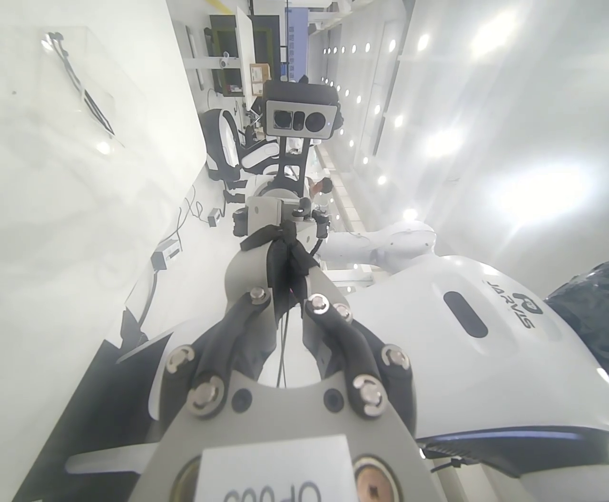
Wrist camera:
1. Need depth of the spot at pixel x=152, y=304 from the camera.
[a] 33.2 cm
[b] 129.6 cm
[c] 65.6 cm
[b]
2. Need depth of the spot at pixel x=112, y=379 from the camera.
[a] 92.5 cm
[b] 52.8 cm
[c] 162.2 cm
[b]
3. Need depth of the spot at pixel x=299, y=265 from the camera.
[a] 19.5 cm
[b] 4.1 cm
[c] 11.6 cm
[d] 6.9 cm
[c]
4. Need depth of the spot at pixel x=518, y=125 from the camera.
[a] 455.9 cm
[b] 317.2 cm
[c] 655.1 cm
[b]
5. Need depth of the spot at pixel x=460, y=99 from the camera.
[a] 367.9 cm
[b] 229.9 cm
[a]
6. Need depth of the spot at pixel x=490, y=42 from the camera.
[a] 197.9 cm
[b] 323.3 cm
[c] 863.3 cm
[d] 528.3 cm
[b]
